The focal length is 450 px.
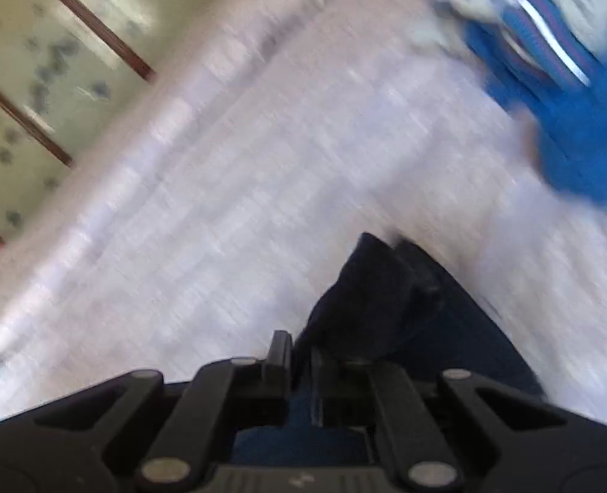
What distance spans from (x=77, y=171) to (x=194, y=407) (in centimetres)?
159.9

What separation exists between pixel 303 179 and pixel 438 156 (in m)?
0.192

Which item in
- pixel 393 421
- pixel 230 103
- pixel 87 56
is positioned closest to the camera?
pixel 393 421

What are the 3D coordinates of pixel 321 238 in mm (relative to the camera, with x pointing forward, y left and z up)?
(413, -17, 7)

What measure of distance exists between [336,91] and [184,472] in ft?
1.962

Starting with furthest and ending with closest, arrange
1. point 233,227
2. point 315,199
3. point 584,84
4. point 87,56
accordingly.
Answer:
point 87,56 > point 233,227 > point 315,199 > point 584,84

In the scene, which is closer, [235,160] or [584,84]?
[584,84]

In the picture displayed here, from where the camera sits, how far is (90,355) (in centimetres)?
65.4

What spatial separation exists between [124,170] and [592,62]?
3.114ft

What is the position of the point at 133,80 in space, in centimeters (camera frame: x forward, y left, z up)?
(210.5, 87.2, 85.1)

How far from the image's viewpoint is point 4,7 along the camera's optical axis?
169.9 cm

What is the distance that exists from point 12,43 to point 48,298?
1.635 m

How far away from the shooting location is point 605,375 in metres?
0.167

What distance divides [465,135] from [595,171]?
0.505ft

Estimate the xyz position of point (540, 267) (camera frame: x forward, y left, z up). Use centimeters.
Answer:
(22.9, -13.3, -1.2)

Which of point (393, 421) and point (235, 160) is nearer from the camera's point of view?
point (393, 421)

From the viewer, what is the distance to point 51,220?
1.317 m

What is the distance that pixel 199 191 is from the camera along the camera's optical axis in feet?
2.440

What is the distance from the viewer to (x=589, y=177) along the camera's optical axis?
0.682 ft

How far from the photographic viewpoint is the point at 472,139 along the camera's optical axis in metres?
0.336

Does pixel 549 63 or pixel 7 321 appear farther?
pixel 7 321

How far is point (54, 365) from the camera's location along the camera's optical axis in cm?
74.4

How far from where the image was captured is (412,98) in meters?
0.446
